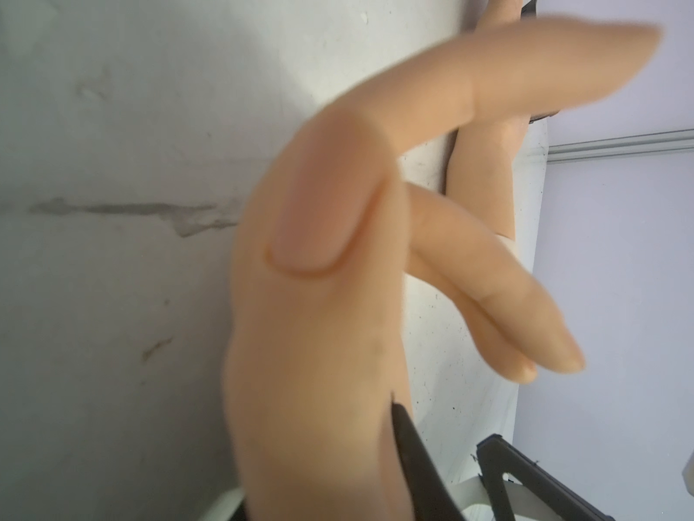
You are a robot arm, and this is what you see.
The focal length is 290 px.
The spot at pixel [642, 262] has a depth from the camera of 23.6 inches.
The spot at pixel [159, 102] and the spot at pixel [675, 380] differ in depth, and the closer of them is the spot at pixel [159, 102].
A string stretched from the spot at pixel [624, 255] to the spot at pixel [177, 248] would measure 33.0 inches.
